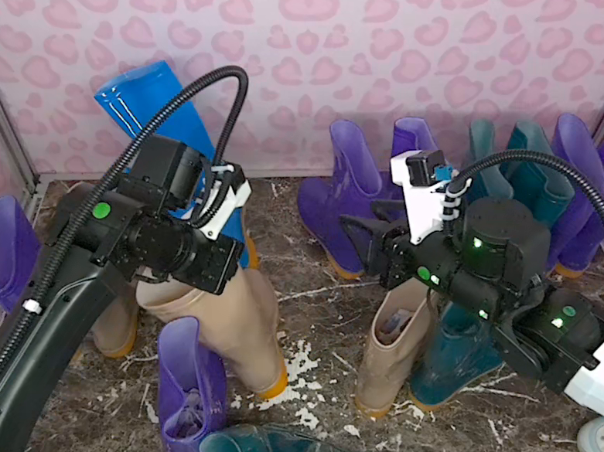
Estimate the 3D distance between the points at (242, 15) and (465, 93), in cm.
45.8
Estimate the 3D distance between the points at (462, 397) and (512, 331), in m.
0.45
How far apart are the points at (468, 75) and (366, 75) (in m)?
0.19
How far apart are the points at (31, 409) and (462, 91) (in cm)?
95.5
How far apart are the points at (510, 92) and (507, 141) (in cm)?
22.7
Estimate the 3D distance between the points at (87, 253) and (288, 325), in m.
0.58
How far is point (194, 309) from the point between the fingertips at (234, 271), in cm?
7.4
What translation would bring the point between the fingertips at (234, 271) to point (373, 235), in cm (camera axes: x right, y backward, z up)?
15.5, 13.1, 4.9
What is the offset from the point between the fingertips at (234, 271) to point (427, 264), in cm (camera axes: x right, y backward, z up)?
20.8, 14.5, 1.9
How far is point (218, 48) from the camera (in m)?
1.05
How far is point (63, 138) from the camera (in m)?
1.20
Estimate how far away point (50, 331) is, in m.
0.45
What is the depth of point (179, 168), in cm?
56.7
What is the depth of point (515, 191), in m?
0.83
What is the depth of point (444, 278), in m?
0.58
